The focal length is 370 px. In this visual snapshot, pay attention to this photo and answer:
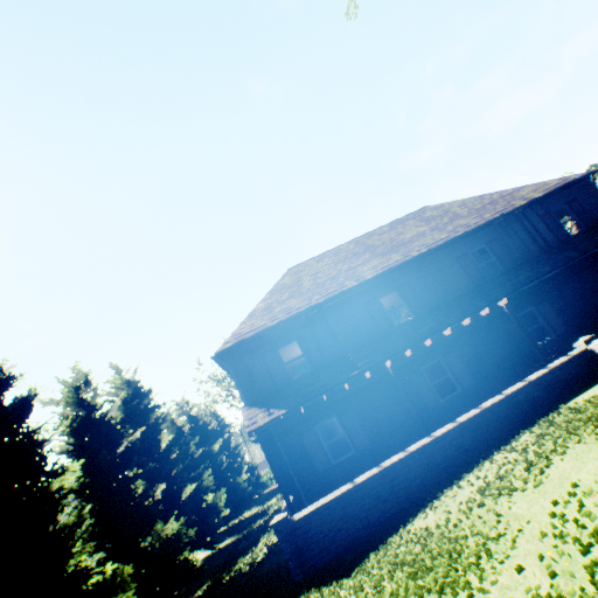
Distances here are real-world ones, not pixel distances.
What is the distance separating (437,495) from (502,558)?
3781 mm

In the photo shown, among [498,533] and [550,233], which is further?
[550,233]

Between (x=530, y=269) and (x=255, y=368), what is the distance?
12.9 metres

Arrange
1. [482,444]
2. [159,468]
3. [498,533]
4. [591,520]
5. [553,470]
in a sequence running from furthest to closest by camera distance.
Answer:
[159,468], [482,444], [553,470], [498,533], [591,520]

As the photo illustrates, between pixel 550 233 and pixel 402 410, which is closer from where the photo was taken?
pixel 402 410

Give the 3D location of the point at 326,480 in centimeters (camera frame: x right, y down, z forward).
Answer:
(105, 686, 1408)

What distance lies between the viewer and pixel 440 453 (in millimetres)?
9704

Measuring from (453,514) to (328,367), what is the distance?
26.9 feet

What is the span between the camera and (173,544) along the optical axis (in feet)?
49.1

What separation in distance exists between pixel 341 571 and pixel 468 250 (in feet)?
46.7

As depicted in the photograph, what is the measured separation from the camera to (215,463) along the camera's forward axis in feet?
101

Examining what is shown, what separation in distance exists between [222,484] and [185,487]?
33.6ft

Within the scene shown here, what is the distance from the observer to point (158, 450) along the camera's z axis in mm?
21487

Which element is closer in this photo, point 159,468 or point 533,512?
point 533,512

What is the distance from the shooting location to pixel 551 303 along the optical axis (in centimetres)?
1650

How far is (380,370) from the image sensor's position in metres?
13.7

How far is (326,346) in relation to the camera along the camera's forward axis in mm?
15893

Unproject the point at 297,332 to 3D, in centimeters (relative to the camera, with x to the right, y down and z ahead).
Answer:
(-5, 145, 1612)

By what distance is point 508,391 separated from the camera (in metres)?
10.3

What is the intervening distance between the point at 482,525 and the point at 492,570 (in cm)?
125

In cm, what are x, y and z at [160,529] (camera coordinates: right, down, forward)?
(-615, 1030, 1686)

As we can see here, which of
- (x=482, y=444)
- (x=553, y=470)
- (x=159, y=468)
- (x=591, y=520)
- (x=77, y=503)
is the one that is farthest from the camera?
(x=159, y=468)

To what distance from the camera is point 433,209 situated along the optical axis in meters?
22.9
